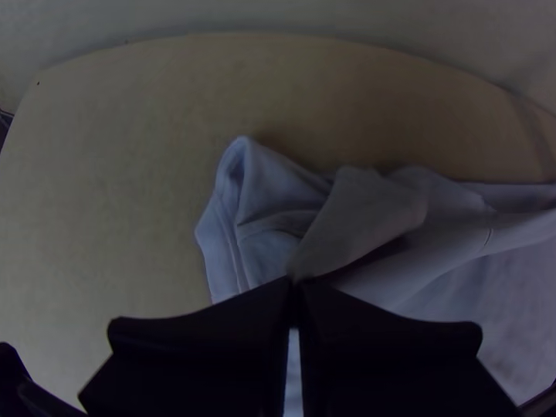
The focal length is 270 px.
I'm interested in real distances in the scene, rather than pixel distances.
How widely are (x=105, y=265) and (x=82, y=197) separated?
66mm

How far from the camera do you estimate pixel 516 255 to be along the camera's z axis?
0.694 ft

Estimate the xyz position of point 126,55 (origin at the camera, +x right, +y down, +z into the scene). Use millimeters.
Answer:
(-187, -186, 246)

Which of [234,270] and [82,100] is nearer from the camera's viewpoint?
[234,270]

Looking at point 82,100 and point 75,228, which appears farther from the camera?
point 82,100

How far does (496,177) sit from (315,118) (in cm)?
24.7

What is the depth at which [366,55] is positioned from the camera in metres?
0.289

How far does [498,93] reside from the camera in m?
0.339

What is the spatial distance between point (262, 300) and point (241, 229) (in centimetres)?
10.3

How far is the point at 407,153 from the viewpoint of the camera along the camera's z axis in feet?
0.789

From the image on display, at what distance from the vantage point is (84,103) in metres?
0.219

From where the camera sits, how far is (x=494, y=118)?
30.3 centimetres

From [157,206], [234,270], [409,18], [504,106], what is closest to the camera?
[234,270]

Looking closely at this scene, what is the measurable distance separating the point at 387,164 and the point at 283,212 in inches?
4.72

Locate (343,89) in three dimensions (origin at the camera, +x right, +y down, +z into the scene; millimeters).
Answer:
(68, -128, 258)

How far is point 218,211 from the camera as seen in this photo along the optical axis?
0.182 metres

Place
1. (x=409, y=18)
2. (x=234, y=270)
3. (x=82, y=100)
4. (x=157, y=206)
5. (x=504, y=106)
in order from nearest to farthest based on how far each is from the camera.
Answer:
(x=234, y=270) < (x=157, y=206) < (x=82, y=100) < (x=409, y=18) < (x=504, y=106)

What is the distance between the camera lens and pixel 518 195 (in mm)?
250

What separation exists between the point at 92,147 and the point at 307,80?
0.226 meters

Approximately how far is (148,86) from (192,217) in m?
0.155

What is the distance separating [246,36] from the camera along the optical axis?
273 mm

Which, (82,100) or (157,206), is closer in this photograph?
(157,206)

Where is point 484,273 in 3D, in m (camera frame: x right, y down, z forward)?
(0.205, 0.065, 0.201)
